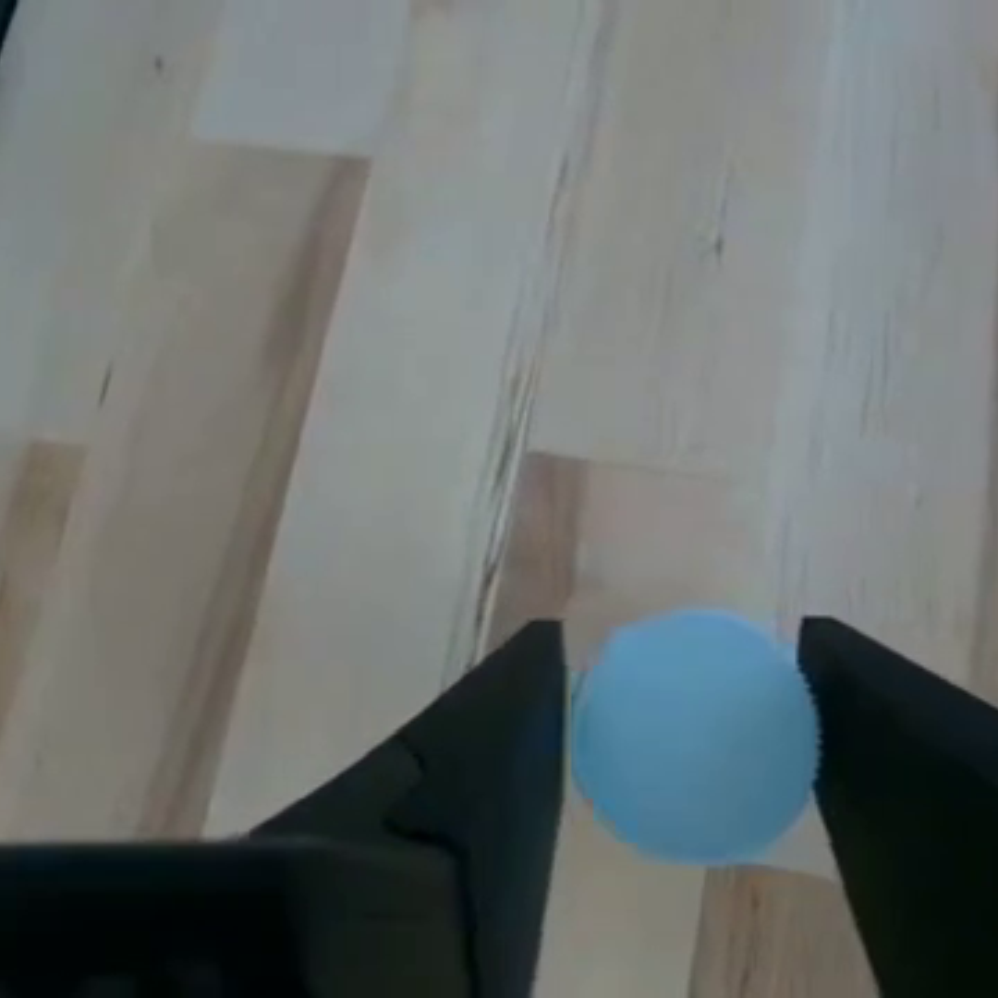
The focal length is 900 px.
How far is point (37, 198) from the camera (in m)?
0.191
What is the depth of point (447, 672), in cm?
16.0
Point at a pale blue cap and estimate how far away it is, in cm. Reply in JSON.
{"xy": [691, 733], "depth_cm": 9.2}
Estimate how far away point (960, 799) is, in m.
0.067
